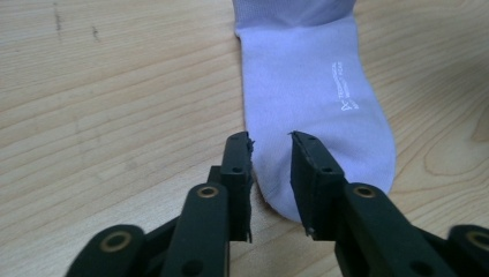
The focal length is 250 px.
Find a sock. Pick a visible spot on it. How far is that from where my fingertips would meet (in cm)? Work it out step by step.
Where the fingertips would meet: pixel (265, 155), depth ≈ 11.4 cm
Sock: pixel (309, 95), depth ≈ 14.7 cm
Ahead = object depth - fingertip depth = 14.7 - 11.4 = 3.3 cm
Right of the fingertips ≈ 2.9 cm
Down from the fingertips ≈ -3.3 cm
Straight-line distance = √(ahead² + right² + down²) = √(3.3² + 2.9² + (-3.3)²) = 5.5 cm
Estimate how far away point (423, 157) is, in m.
0.14
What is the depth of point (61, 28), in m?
0.16
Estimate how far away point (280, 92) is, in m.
0.15
